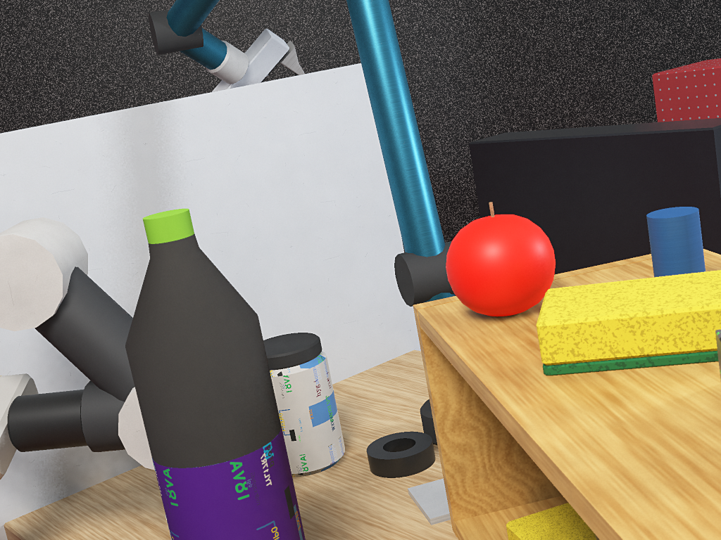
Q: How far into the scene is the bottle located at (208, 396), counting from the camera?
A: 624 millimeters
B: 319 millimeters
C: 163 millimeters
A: A
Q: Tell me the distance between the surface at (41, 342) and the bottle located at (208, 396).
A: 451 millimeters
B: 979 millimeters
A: A
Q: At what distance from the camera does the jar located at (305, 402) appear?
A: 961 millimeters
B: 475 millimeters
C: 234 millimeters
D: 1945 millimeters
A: A
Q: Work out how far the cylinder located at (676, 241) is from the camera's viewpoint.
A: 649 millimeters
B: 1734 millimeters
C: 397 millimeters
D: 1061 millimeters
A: A
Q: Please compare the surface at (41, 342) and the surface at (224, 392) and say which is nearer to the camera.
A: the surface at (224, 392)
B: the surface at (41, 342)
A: A
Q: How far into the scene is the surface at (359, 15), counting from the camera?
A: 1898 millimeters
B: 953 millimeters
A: B
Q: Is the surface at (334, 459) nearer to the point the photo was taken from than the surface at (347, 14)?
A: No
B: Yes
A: B
